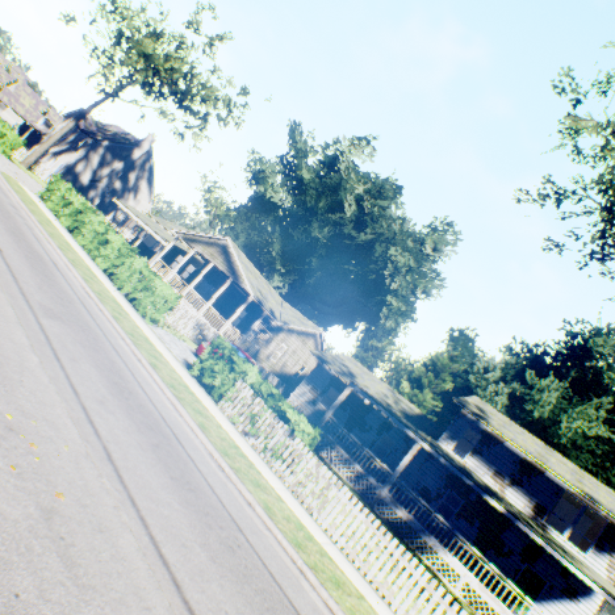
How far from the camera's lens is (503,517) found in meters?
25.7

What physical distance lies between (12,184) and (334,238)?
55.4 m

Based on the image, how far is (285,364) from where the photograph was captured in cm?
3689

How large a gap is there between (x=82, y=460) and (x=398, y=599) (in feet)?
28.5

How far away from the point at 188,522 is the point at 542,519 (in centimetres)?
2503

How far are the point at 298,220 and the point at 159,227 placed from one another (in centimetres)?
3049

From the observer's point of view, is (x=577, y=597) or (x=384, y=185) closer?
(x=577, y=597)

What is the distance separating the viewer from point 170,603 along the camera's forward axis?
484cm

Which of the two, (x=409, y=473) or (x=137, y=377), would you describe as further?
(x=409, y=473)

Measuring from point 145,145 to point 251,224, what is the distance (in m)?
24.2

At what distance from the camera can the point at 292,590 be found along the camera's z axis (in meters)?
7.57

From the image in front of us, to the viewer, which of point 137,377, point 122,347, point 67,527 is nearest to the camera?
point 67,527

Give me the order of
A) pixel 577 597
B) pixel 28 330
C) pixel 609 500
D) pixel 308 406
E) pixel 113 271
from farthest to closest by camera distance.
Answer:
pixel 308 406 → pixel 609 500 → pixel 577 597 → pixel 113 271 → pixel 28 330

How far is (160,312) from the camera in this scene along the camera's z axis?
59.0 feet

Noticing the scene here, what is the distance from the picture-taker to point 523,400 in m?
45.3

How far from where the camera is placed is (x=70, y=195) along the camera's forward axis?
77.1 feet

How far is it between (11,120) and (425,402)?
70756mm

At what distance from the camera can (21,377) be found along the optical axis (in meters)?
6.22

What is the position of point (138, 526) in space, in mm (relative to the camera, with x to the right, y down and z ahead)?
(-2175, 2772, 5534)

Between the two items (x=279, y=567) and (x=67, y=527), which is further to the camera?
(x=279, y=567)

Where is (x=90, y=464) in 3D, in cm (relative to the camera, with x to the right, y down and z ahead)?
(-298, 212, 579)

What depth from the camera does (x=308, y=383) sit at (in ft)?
108

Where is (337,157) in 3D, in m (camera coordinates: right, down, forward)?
(4.64, -24.47, 66.39)
